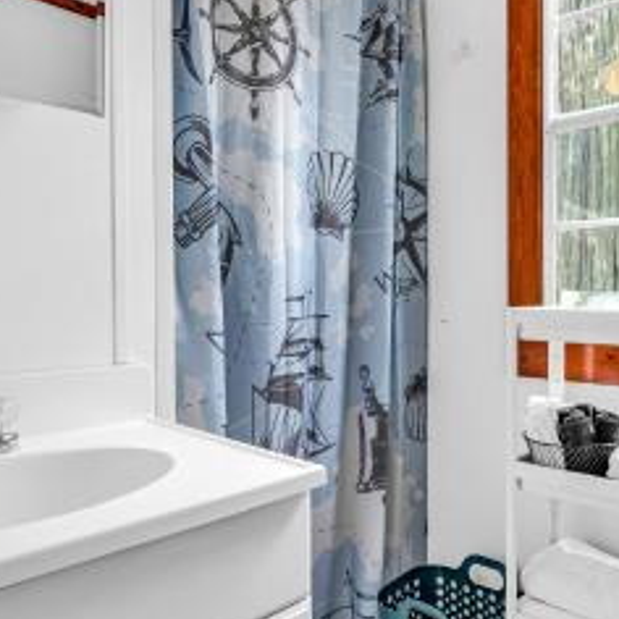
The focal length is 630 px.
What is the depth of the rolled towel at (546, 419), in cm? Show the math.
Opposite edges: (547, 396), (539, 441)
Physical size ≈ 9.5 cm
Size in the image = √((547 − 539)² + (441 − 396)²) = 46 px
Distance from the camera = focal length × physical size ÷ size in the image = 630 × 9.5 ÷ 46 = 130.1 cm
